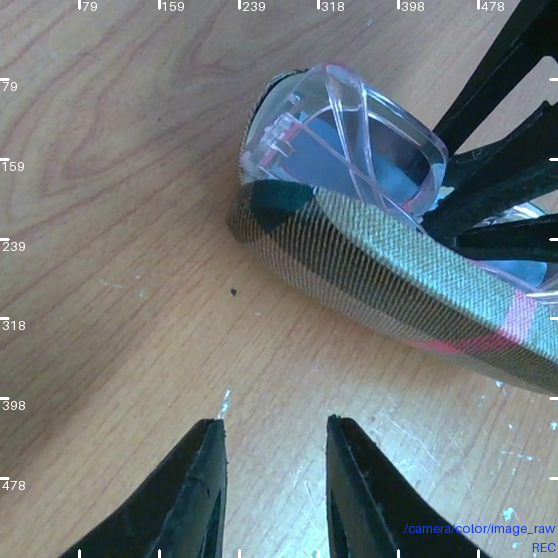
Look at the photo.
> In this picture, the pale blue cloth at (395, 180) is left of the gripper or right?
Looks like right.
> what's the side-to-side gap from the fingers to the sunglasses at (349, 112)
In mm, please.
For the sunglasses at (349, 112): 21 millimetres to the right.
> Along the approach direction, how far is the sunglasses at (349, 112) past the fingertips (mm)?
Approx. 69 millimetres.
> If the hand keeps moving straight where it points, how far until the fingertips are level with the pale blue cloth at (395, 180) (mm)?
Approximately 70 millimetres.
